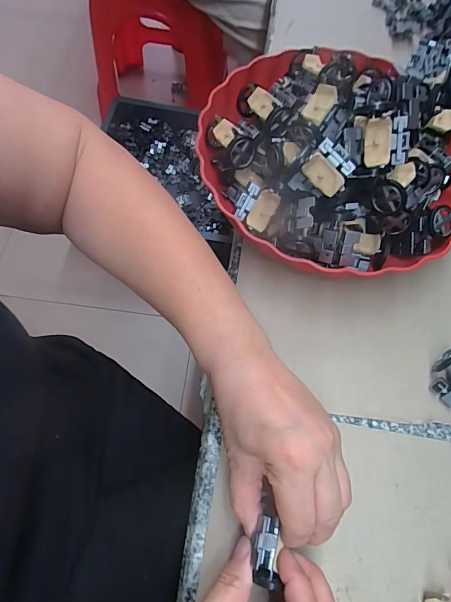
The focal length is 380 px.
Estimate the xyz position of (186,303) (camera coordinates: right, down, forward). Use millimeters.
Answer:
(-25, 2, 254)

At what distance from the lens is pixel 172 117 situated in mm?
1183

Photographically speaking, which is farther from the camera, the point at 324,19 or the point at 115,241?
the point at 324,19

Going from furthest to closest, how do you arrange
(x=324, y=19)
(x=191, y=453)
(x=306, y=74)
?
(x=324, y=19) > (x=191, y=453) > (x=306, y=74)

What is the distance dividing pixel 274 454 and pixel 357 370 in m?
0.13

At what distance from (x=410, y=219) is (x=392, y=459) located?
7.64 inches

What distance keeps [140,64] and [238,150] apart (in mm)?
1672

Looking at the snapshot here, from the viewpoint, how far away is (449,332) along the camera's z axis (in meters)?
0.33

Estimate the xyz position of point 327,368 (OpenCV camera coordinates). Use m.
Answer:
(0.083, 0.055, 0.309)

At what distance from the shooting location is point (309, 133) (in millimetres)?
304

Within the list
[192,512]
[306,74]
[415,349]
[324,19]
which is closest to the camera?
[192,512]

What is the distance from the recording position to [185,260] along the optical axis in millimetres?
261

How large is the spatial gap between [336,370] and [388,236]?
0.395 feet

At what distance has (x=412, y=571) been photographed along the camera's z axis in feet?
0.84

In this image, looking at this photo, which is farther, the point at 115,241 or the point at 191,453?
the point at 191,453

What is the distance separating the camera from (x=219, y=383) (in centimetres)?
24.2

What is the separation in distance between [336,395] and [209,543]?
142 millimetres

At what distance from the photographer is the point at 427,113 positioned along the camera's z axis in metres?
0.32

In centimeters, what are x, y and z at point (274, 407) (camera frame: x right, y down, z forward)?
(2.9, 6.3, 22.3)

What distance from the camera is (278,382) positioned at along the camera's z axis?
23.8 centimetres

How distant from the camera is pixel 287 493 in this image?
20.2cm

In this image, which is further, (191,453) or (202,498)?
(191,453)

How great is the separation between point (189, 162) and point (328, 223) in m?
0.98
